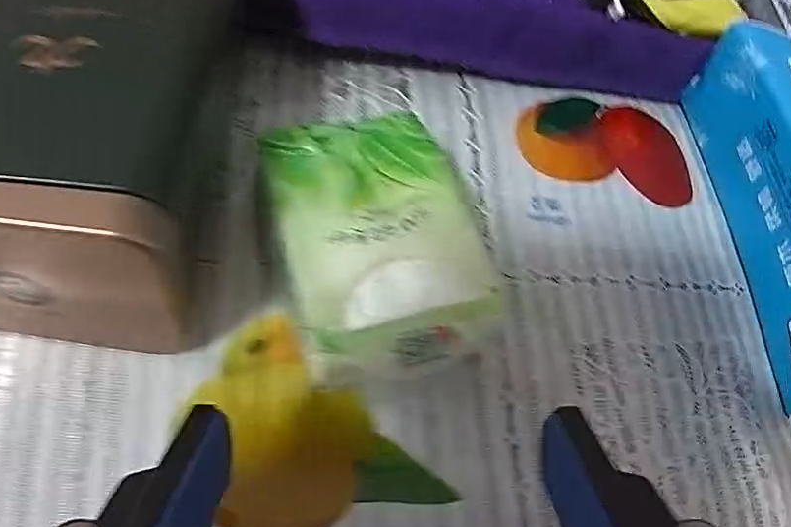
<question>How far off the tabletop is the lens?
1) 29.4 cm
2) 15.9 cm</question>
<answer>2</answer>
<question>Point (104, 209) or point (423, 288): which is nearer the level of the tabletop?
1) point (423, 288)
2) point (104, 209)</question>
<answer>1</answer>
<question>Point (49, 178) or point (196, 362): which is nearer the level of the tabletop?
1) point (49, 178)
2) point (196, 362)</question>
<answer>2</answer>
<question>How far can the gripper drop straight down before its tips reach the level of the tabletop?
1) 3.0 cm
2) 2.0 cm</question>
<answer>1</answer>
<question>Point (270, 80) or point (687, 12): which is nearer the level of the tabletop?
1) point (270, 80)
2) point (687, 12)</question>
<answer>1</answer>
